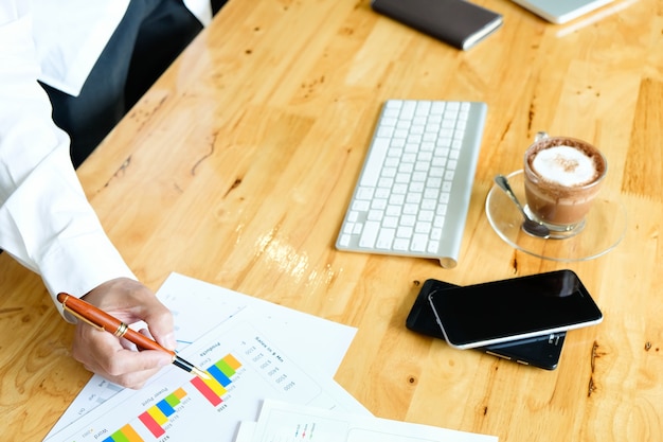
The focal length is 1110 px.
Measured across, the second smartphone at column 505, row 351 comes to 6 cm.
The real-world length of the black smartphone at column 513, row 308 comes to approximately 15 cm.
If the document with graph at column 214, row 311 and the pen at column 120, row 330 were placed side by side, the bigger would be the document with graph.
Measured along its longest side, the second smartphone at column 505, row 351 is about 14 cm.
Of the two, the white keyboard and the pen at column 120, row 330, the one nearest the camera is the pen.
